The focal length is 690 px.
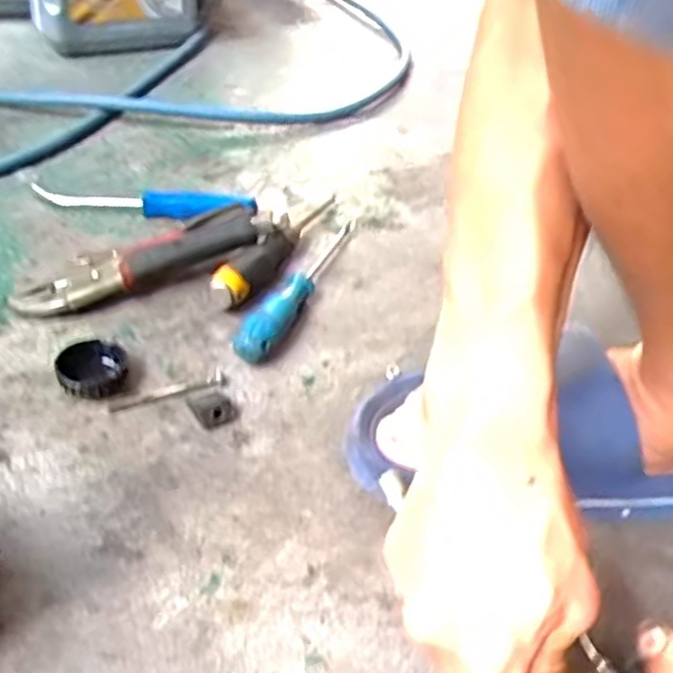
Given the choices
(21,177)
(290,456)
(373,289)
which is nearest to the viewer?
(290,456)

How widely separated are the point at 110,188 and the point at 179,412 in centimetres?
28.9

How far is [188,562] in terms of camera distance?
37.7cm

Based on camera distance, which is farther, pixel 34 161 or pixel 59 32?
pixel 59 32

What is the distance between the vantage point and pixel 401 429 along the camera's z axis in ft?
1.37

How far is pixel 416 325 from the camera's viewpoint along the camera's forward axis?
550 mm

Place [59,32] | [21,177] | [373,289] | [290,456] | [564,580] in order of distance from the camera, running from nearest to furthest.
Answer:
[564,580] < [290,456] < [373,289] < [21,177] < [59,32]

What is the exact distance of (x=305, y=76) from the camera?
98.8 cm

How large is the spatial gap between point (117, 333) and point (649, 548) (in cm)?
37.9

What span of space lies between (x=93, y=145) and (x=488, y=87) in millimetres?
528

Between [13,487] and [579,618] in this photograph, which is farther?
[13,487]

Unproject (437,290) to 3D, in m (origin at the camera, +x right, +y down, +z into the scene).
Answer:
(0.086, -0.039, 0.591)

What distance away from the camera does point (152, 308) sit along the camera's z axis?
20.70 inches

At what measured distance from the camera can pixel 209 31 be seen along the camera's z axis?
1008 mm

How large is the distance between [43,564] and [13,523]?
3.3 centimetres

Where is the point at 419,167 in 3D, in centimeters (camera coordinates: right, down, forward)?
(9.1, -18.4, 75.8)

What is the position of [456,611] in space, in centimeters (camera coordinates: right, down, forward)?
(4.6, 10.5, 26.7)

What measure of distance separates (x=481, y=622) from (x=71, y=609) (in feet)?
0.68

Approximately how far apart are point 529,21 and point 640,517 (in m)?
0.30

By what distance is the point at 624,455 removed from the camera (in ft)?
1.33

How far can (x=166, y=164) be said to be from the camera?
720 millimetres

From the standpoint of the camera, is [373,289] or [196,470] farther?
[373,289]

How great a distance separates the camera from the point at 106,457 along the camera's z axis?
1.387 ft
